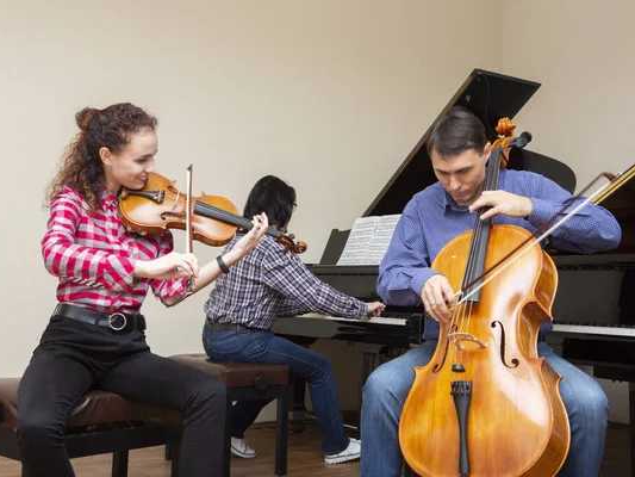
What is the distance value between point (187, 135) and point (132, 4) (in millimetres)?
718

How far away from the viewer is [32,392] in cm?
177

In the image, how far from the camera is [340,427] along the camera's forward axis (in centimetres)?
321

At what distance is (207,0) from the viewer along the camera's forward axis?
3.97m

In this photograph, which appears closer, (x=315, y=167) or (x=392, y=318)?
(x=392, y=318)

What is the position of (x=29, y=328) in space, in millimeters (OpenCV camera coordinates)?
(-1377, 430, 3467)

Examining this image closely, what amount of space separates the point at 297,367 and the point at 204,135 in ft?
4.95

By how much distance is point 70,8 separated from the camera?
358 cm

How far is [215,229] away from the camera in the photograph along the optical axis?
2.25 meters

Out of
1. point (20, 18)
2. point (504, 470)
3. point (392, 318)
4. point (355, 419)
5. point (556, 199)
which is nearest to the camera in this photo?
point (504, 470)

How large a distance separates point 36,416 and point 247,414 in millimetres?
1654

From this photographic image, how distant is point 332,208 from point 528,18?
2.03m

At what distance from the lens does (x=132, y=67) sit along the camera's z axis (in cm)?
374

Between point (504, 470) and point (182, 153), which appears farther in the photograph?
point (182, 153)

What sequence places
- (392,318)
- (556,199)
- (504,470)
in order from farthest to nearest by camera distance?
(392,318) > (556,199) > (504,470)

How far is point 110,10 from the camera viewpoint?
3.68 meters

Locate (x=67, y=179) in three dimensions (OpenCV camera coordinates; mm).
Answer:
(-700, -165, 2033)

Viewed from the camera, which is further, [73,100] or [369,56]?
[369,56]

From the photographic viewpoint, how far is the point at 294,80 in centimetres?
427

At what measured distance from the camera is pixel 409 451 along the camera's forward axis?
5.33 ft

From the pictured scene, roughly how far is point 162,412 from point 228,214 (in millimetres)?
622

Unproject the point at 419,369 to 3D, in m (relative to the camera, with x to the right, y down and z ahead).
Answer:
(0.24, 0.31, 1.72)

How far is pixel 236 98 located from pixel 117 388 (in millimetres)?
2390
